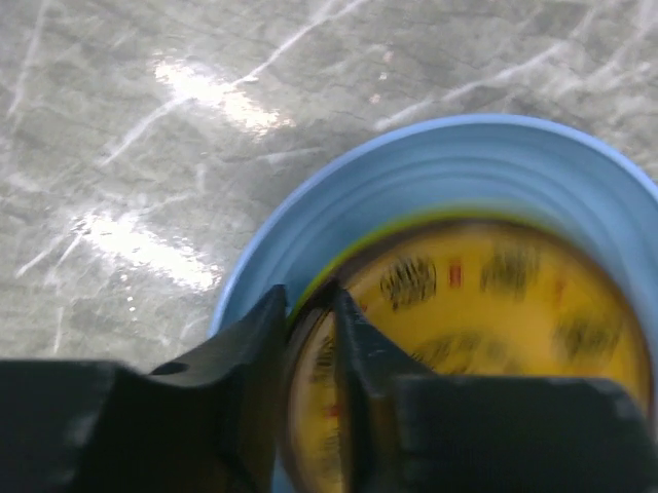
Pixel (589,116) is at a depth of 16.6 cm.
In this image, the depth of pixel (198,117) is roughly 14.9 cm.
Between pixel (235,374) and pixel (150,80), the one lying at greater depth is pixel (150,80).
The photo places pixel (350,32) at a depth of 14.8 cm.
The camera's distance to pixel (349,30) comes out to 14.8 cm.
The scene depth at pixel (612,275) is 16.9 cm.
